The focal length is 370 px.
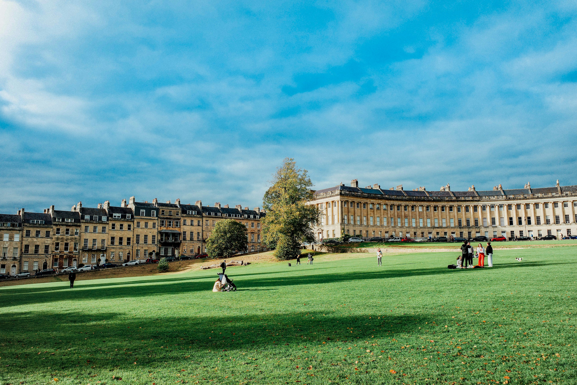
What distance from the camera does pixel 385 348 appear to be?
9.13 metres

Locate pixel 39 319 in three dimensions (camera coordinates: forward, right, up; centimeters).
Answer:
(1439, -970, -496)

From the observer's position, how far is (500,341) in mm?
9219

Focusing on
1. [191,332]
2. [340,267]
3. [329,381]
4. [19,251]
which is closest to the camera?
[329,381]

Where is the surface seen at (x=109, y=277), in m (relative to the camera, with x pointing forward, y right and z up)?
(56.47, -27.39, -13.06)

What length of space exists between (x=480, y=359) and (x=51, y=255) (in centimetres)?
9041

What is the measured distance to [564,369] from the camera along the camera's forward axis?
24.5 ft

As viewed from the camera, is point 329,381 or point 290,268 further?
point 290,268

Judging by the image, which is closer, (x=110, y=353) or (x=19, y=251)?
(x=110, y=353)

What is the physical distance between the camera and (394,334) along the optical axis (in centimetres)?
1012

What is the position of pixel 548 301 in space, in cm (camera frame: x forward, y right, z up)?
(1284, 903, -380)

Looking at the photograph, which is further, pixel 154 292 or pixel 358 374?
pixel 154 292

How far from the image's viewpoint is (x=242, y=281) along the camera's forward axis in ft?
91.0

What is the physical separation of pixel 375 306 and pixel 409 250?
4706 centimetres

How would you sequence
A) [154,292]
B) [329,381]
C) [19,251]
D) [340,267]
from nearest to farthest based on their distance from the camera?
[329,381] → [154,292] → [340,267] → [19,251]

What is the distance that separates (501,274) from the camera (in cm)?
2078

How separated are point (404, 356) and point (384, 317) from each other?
11.6 ft

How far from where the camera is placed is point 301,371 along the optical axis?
7930 millimetres

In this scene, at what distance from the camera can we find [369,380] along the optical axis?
739 cm

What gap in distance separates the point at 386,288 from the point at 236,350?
10875 mm

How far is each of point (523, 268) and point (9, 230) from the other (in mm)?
89378

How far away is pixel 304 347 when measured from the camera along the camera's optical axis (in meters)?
9.45

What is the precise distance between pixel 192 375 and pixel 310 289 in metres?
12.2
